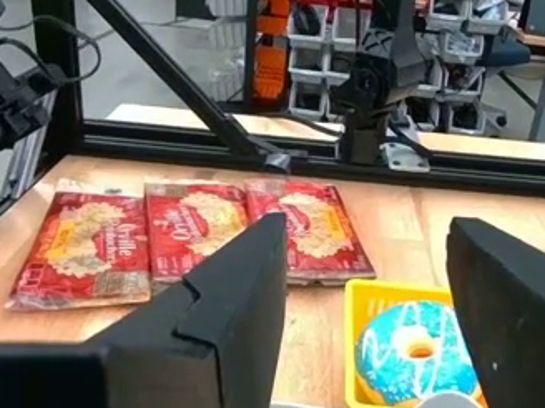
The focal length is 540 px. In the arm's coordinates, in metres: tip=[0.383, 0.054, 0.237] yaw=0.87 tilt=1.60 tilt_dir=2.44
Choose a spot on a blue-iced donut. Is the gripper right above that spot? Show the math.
Blue-iced donut: at (412, 355)
Where the gripper would land: below the picture
Gap right in the picture: about 0.061 m
Gap up in the picture: about 0.167 m
Picture right, in the arm's axes = (cos(yaw), sin(yaw)) = (cos(0.87), sin(0.87)) = (0.645, 0.764)
Picture up, in the arm's axes = (-sin(yaw), cos(yaw)) = (-0.764, 0.645)
Move = gap right * picture right + gap up * picture up = 0.061 * (0.645, 0.764) + 0.167 * (-0.764, 0.645) = (-0.088, 0.154) m
Target = tip + move = (0.383, 0.054) + (-0.088, 0.154) = (0.295, 0.208) m
Length of the move = sqrt((-0.088)^2 + 0.154^2) = 0.177 m
Lined up (within 0.02 m)? 0.177 >= 0.02, so no
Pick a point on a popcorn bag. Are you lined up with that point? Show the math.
Popcorn bag: at (87, 261)
Where the gripper would land: below the picture
Gap right in the picture: about -0.184 m
Gap up in the picture: about 0.285 m
Picture right, in the arm's axes = (cos(yaw), sin(yaw)) = (cos(0.87), sin(0.87)) = (0.645, 0.764)
Picture up, in the arm's axes = (-sin(yaw), cos(yaw)) = (-0.764, 0.645)
Move = gap right * picture right + gap up * picture up = -0.184 * (0.645, 0.764) + 0.285 * (-0.764, 0.645) = (-0.336, 0.043) m
Target = tip + move = (0.383, 0.054) + (-0.336, 0.043) = (0.047, 0.097) m
Length of the move = sqrt((-0.336)^2 + 0.043^2) = 0.339 m
Lined up (within 0.02 m)? 0.339 >= 0.02, so no
